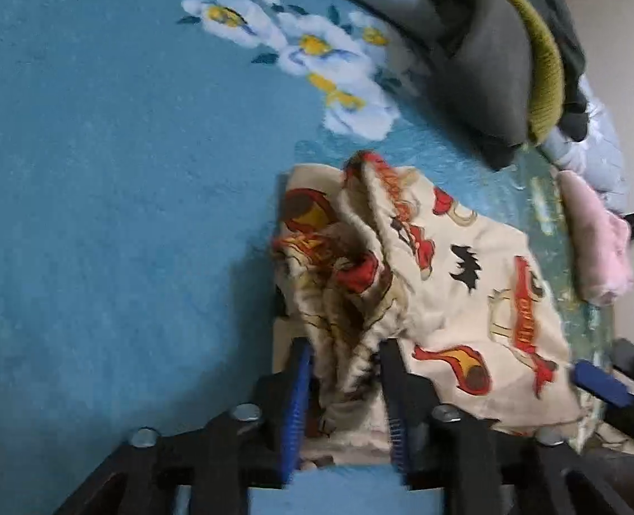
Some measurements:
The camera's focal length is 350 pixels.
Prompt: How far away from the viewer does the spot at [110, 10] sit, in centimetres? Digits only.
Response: 12.6

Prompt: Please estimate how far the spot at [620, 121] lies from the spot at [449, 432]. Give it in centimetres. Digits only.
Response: 257.1

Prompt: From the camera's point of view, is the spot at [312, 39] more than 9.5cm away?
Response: Yep.

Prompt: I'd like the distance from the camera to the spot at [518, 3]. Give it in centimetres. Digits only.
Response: 24.7

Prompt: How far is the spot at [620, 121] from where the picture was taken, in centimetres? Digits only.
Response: 145.9

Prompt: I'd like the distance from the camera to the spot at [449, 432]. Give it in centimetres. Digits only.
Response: 6.7

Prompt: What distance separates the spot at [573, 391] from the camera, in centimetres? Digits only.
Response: 17.3

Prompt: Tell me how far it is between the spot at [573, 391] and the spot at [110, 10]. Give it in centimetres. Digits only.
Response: 37.0

